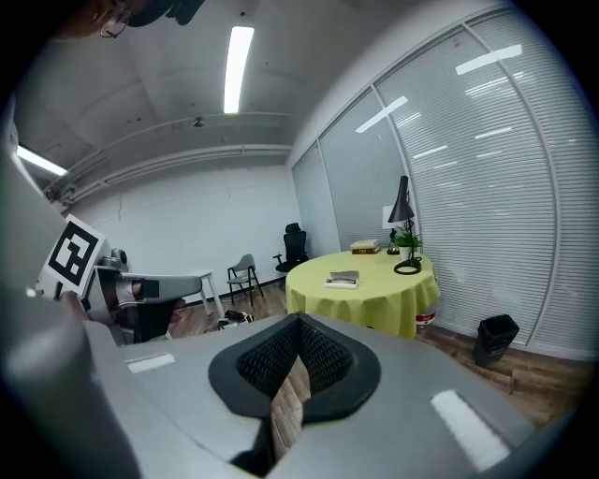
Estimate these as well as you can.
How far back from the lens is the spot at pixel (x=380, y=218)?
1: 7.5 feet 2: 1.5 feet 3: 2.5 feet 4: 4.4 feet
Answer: 4
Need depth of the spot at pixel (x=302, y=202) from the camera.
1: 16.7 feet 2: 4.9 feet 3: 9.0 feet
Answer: 3
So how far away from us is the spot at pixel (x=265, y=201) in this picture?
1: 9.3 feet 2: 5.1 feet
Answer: 1
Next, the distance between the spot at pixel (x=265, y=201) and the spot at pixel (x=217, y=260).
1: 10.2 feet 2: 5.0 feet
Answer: 2
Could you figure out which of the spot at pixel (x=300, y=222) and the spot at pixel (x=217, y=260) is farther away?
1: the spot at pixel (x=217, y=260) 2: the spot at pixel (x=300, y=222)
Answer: 2
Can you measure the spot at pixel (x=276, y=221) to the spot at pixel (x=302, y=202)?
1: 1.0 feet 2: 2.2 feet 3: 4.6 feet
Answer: 2
